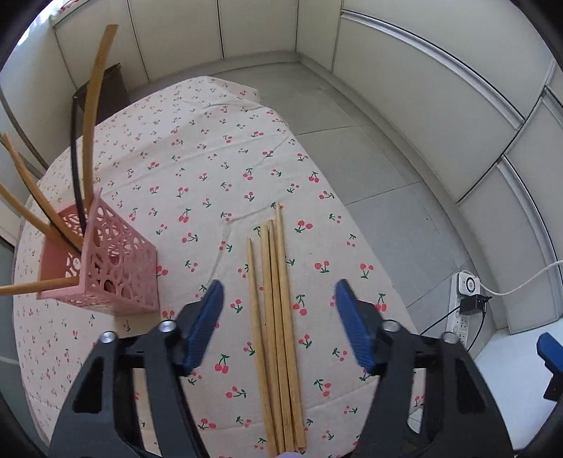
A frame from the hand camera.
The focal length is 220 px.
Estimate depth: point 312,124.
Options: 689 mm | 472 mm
689 mm
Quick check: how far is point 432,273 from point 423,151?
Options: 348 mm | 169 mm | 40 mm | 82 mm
348 mm
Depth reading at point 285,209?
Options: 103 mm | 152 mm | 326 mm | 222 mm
222 mm
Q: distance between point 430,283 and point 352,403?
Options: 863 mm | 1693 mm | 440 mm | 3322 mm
440 mm
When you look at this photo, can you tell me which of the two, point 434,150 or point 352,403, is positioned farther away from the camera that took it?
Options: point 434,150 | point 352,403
point 434,150
